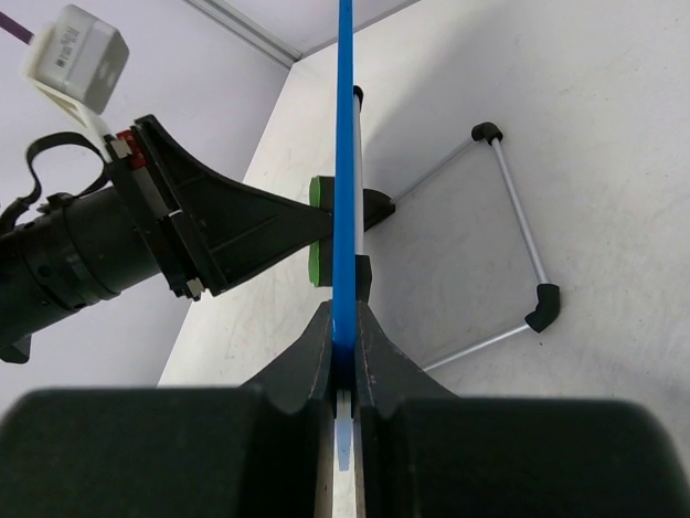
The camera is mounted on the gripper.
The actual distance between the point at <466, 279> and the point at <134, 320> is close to 677 millimetres.
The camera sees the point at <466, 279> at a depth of 276 millimetres.
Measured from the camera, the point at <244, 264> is 248 millimetres away.
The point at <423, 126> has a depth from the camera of 376 millimetres.
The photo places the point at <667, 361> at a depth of 175 millimetres.
